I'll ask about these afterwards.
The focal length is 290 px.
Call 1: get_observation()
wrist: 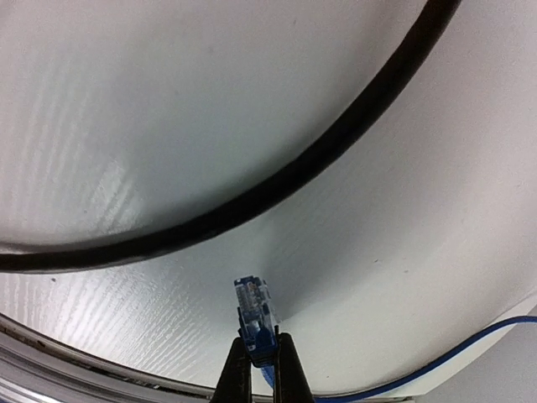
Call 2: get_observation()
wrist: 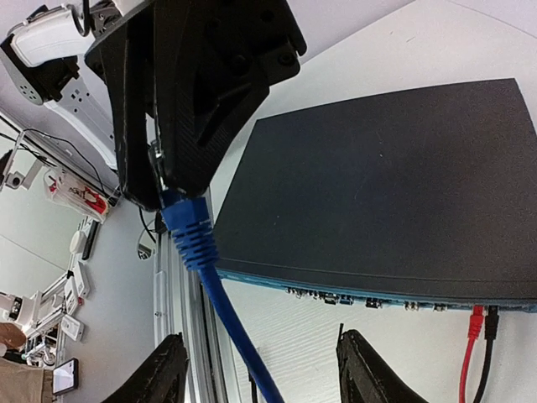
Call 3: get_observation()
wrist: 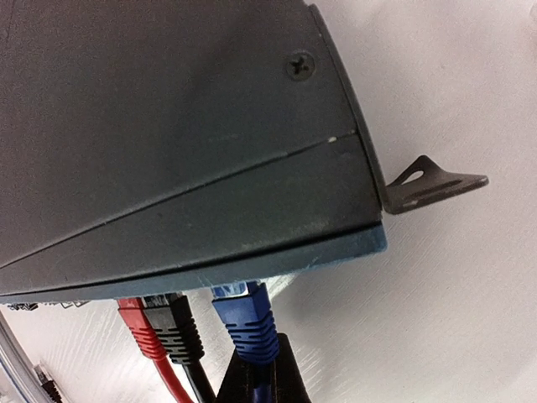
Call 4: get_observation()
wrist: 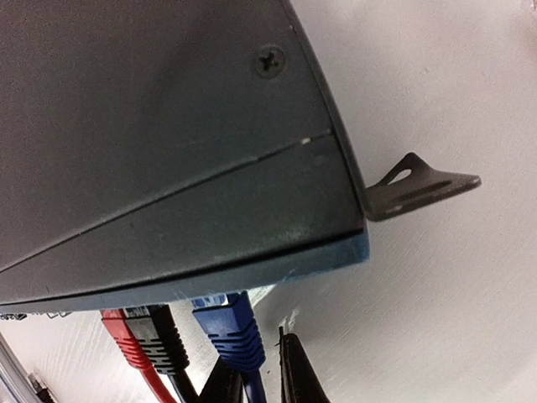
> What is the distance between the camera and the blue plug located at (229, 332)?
The picture puts the blue plug located at (229, 332) at a depth of 6.8cm.
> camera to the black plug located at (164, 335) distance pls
The z-distance from the camera to the black plug located at (164, 335) is 7.8cm.
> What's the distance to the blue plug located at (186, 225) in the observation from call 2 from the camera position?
The blue plug located at (186, 225) in the observation from call 2 has a depth from the camera of 8.5cm.
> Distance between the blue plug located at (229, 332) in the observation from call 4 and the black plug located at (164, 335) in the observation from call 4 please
A string stretched from the blue plug located at (229, 332) in the observation from call 4 to the black plug located at (164, 335) in the observation from call 4 would measure 2.5cm.
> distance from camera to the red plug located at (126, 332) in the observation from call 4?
The distance from the camera to the red plug located at (126, 332) in the observation from call 4 is 8.2cm.
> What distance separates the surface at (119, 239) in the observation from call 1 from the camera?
The z-distance from the camera to the surface at (119, 239) in the observation from call 1 is 7.2cm.
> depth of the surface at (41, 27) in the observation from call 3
The surface at (41, 27) in the observation from call 3 is at a depth of 7.5cm.
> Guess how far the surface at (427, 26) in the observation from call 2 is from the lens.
The surface at (427, 26) in the observation from call 2 is at a depth of 46.8cm.
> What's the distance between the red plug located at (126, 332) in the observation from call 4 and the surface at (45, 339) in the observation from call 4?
Straight-line distance, the red plug located at (126, 332) in the observation from call 4 to the surface at (45, 339) in the observation from call 4: 16.8cm.
